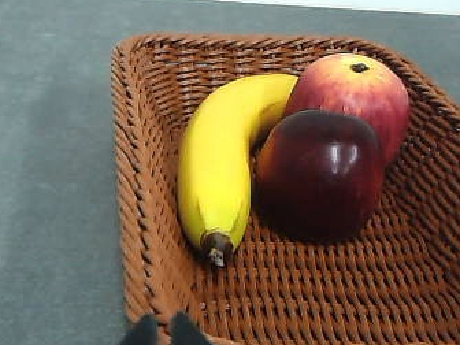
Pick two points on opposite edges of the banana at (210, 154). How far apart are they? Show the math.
Physical size ≈ 4.0 cm
Edges: (180, 144), (251, 169)
Apparent size = sqrt((251 - 180)^2 + (169 - 144)^2) = 75 px
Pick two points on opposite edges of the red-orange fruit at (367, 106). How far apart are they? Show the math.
Physical size ≈ 6.6 cm
Edges: (303, 72), (407, 127)
Apparent size = sqrt((407 - 303)^2 + (127 - 72)^2) = 118 px
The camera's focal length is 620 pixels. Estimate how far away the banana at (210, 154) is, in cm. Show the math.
Depth = focal length * physical size / apparent size = 620 * 4.0 / 75 = 33.1 cm
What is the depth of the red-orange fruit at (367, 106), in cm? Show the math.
Depth = focal length * physical size / apparent size = 620 * 6.6 / 118 = 34.7 cm
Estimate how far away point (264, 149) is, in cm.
32.7
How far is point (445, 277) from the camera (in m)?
0.309
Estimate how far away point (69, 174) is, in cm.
38.6
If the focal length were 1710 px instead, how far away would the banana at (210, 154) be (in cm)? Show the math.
Depth = focal length * physical size / apparent size = 1710 * 4.0 / 75 = 91.2 cm
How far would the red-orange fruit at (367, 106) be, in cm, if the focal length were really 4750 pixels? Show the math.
Depth = focal length * physical size / apparent size = 4750 * 6.6 / 118 = 265.7 cm
